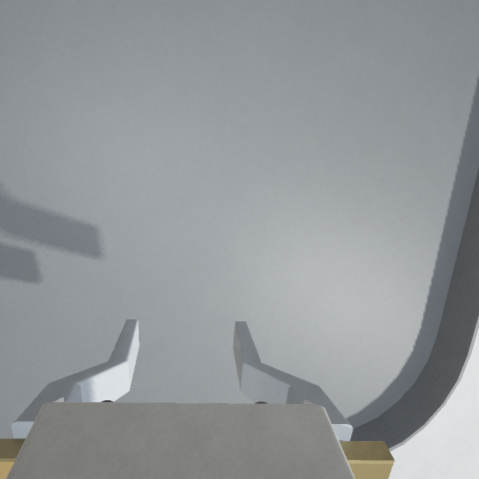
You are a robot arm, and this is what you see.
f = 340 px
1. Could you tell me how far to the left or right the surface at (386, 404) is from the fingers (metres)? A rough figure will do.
Right 0.14 m
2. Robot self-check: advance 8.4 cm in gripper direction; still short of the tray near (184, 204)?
No
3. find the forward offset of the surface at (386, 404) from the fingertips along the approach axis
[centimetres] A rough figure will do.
8 cm
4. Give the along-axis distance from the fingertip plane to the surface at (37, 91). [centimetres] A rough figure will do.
3 cm
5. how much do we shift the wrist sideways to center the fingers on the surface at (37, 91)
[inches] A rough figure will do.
Left 2 in
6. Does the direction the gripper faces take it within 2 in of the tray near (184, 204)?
Yes
